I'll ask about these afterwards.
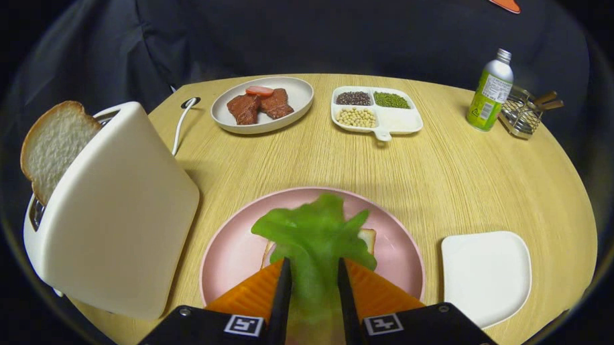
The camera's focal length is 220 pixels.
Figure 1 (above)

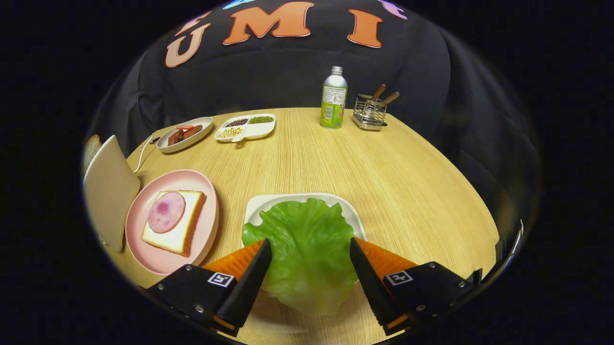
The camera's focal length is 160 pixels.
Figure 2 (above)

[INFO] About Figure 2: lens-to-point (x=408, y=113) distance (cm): 64.1
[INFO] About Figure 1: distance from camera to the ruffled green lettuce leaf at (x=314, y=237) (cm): 16.3
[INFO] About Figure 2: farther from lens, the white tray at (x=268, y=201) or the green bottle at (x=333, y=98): green bottle
